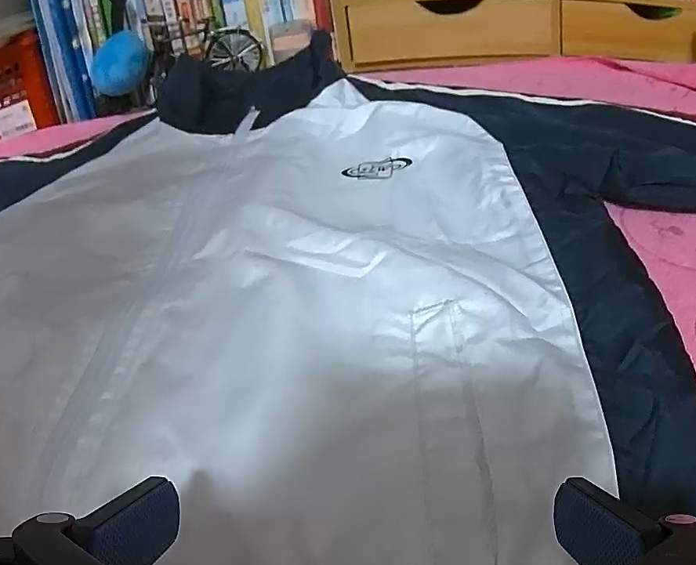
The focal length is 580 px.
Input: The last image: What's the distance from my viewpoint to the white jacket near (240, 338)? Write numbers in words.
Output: twenty-three centimetres
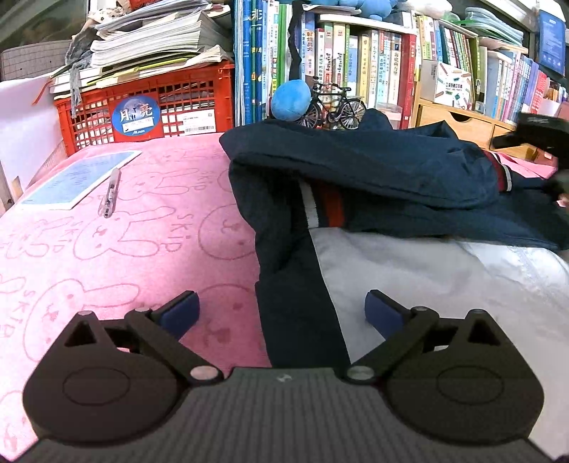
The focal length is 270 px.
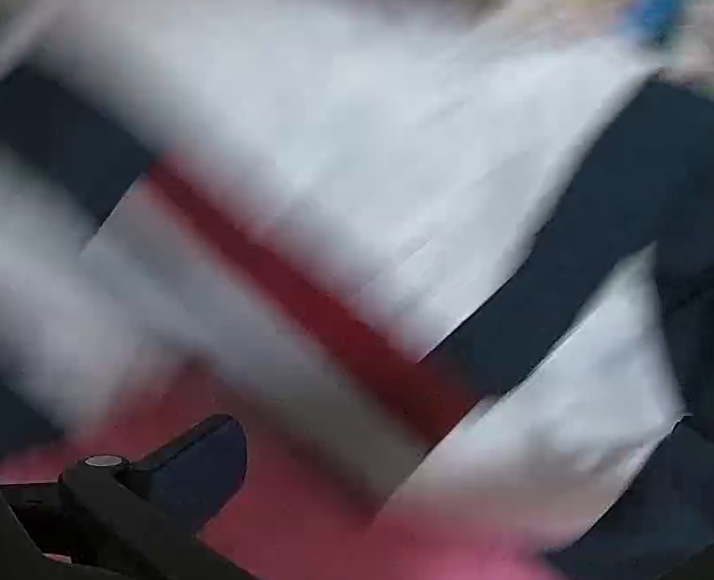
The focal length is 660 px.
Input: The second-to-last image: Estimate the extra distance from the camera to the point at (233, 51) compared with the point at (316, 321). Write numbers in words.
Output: twenty-six centimetres
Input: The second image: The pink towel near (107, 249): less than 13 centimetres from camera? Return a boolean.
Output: false
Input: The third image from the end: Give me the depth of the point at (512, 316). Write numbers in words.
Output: twenty-two centimetres
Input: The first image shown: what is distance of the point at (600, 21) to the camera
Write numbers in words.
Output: fifty-eight centimetres
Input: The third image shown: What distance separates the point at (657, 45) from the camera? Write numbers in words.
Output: forty-one centimetres
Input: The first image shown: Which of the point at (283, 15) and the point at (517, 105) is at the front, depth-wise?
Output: the point at (517, 105)
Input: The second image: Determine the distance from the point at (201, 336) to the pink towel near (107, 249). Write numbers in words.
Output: twelve centimetres
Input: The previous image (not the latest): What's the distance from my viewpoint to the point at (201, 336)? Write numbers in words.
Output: thirteen centimetres
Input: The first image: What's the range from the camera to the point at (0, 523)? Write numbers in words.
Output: seventeen centimetres
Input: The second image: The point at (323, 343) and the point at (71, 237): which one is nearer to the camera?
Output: the point at (323, 343)
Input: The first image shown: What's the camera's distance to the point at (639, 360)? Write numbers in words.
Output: nineteen centimetres
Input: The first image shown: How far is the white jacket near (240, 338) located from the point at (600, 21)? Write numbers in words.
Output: fifty-seven centimetres
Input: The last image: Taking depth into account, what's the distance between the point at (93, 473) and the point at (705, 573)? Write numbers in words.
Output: eight centimetres
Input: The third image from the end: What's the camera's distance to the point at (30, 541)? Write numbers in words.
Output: seven centimetres
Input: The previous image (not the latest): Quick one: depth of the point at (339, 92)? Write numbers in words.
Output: forty-six centimetres
